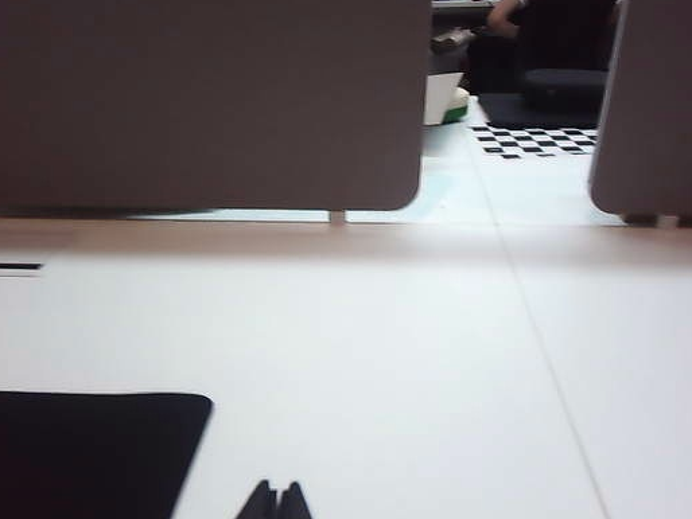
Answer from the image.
Operator: Need the closer of pixel (28, 198) and pixel (342, 16) to the camera.
Robot: Pixel (342, 16).
Operator: How far away does pixel (76, 312) sit from the point where this was shot?
Robot: 59.1cm.
Operator: Is pixel (411, 39) more than 100cm from where the picture was taken?
Robot: No.
Operator: Depth of pixel (380, 176) from the viewer?
Robot: 72.9cm.
Operator: Could you estimate how far pixel (381, 297) is from the camera?
Robot: 61.1cm.
Operator: Tell me the distance from the camera to pixel (237, 343).
Robot: 54.2cm.
